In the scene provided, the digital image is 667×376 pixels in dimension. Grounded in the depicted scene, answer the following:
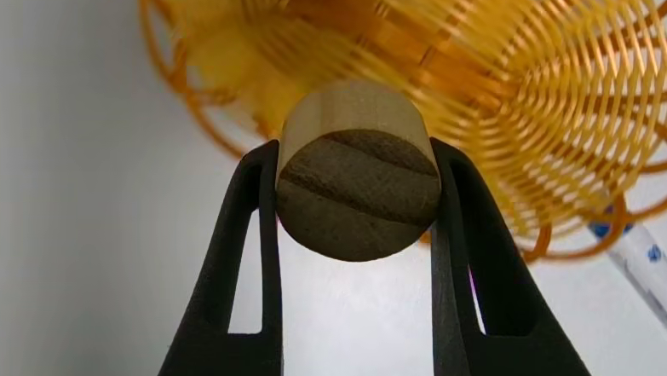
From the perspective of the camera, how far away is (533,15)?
18.5cm

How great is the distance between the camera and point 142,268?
212 mm

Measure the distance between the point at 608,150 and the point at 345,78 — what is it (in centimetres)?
8.9

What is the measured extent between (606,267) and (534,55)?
10.3 cm

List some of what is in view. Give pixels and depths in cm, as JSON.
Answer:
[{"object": "wood block", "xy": [358, 193], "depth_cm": 10.0}, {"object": "yellow basket", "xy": [568, 89], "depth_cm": 18.6}]

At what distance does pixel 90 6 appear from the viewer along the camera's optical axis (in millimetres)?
189

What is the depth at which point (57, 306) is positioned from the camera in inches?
8.31

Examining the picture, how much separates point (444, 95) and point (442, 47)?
16 mm

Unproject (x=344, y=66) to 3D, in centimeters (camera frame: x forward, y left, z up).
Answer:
(18.9, -0.3, 4.1)

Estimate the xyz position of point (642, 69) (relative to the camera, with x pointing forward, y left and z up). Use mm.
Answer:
(174, -94, 36)

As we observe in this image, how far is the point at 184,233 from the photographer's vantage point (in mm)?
210

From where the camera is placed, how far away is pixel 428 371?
0.234m

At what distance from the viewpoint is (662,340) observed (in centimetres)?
25.0

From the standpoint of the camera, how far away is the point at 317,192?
0.327 ft

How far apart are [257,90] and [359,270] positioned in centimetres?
8.4

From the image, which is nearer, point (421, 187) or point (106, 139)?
point (421, 187)

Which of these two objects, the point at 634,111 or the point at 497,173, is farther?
the point at 497,173
